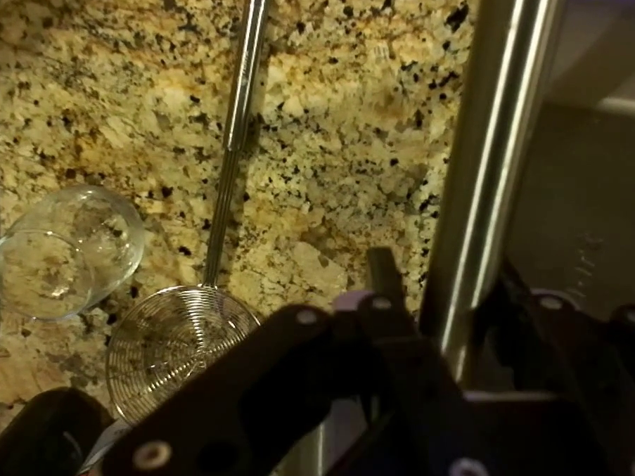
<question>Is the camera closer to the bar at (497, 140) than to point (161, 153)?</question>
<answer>Yes</answer>
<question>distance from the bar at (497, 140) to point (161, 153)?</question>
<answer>35.2 centimetres</answer>
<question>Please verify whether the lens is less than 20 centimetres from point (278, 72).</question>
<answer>No</answer>
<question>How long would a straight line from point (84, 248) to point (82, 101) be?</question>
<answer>12.3 centimetres</answer>
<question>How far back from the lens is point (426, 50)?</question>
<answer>39.6 centimetres</answer>
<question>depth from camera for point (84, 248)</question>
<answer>45.3 centimetres</answer>
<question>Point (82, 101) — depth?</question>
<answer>41.8 centimetres</answer>
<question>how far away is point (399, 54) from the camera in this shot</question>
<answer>39.7 centimetres</answer>
